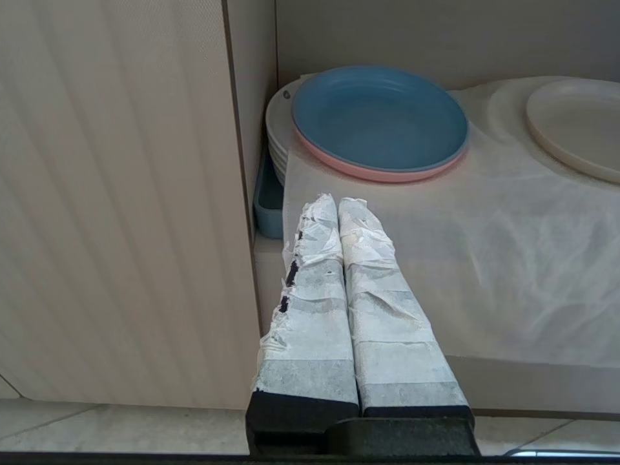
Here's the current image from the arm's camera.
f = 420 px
Q1. Compute the depth of point (465, 336) in camera coordinates. Answer in inches.
A1. 18.9 inches.

Q2. Looking at this photo, what's the depth of the beige plate located at (618, 132)? Answer in inches.
A2. 18.8 inches.

Q3. distance from point (110, 196) to the beige plate located at (618, 132)? Answer in inches.
A3. 21.3 inches.

Q4. From the camera, how far is point (454, 285)? Answer in inches.
A4. 17.0 inches.

Q5. depth check: point (110, 196) vs point (588, 396), which is farther
A5. Point (588, 396).

